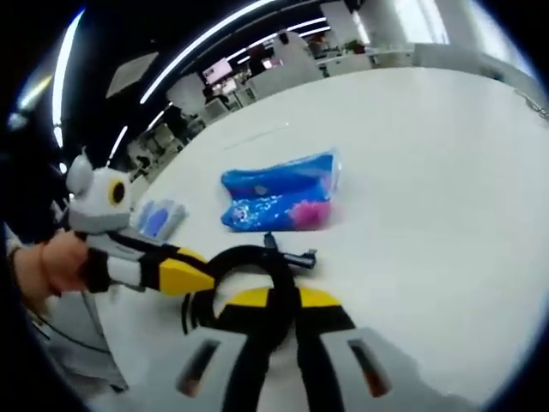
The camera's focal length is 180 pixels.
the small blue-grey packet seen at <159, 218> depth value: 0.317 m
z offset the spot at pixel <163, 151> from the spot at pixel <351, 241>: 4.411 m
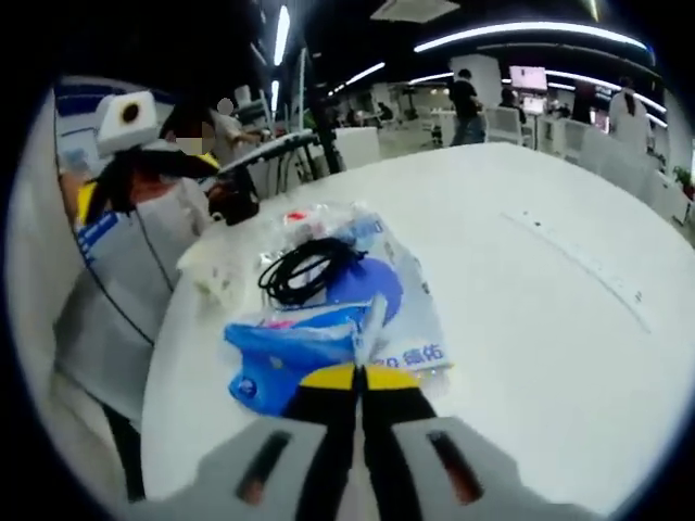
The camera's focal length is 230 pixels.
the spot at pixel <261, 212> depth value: 0.519 m
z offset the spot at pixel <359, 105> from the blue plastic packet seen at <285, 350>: 4.515 m
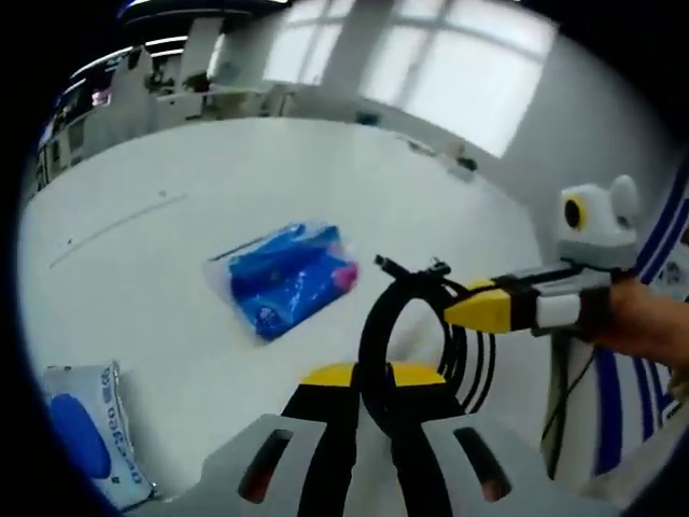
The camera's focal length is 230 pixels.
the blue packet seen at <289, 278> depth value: 0.204 m
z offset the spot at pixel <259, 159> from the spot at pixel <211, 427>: 0.307 m
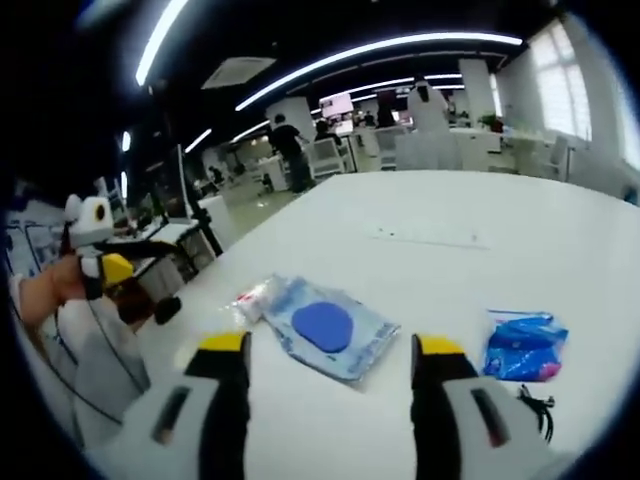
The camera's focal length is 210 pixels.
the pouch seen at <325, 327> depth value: 0.295 m
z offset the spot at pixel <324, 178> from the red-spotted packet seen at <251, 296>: 2.626 m
